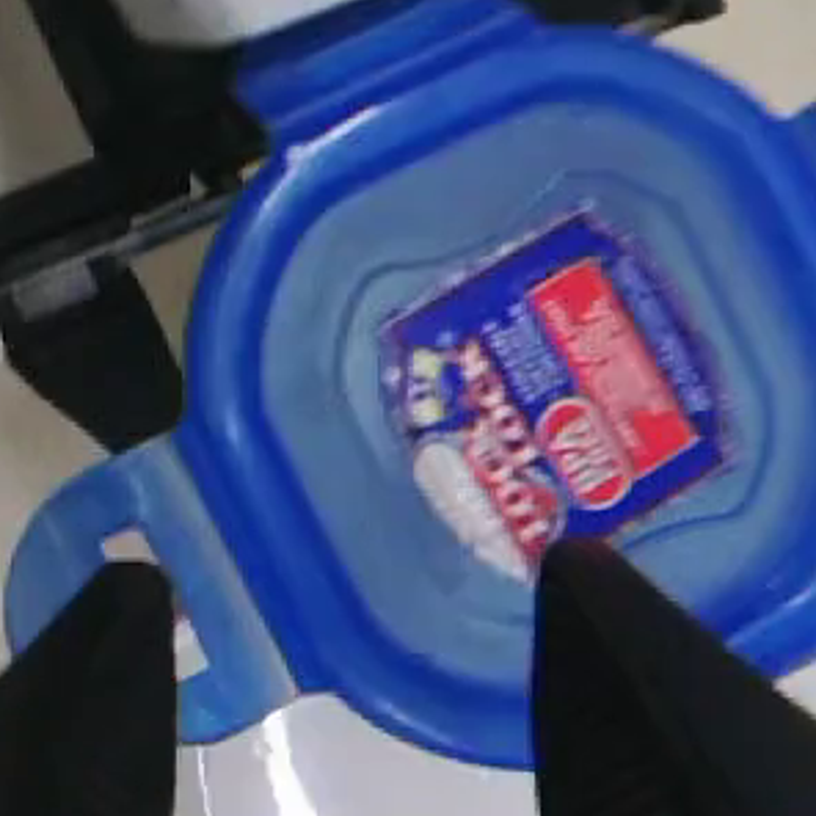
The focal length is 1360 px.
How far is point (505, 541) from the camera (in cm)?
16.6
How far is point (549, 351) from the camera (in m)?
0.168
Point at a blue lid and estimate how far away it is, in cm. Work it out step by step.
Position in the image: (533, 290)
Opposite edges: (367, 714), (681, 58)
Apparent span = √((681 - 367)² + (714 - 58)²) = 727 px
Real span ≈ 8.9 cm
Distance = focal length × real span / apparent span = 1360 × 8.9 / 727 = 16.6 cm
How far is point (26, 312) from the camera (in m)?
0.202
